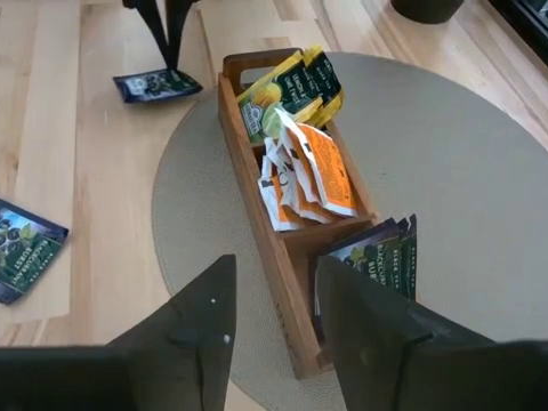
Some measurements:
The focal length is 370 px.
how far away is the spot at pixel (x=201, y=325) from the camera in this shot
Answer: around 6.3 cm
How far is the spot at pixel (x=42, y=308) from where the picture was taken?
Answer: around 24.3 cm
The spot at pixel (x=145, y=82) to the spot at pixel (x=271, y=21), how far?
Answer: around 17.8 cm
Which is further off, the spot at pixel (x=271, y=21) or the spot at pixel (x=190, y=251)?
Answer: the spot at pixel (x=271, y=21)
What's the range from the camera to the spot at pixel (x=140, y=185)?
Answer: around 30.3 cm
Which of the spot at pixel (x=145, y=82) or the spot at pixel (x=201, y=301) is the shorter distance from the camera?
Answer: the spot at pixel (x=201, y=301)
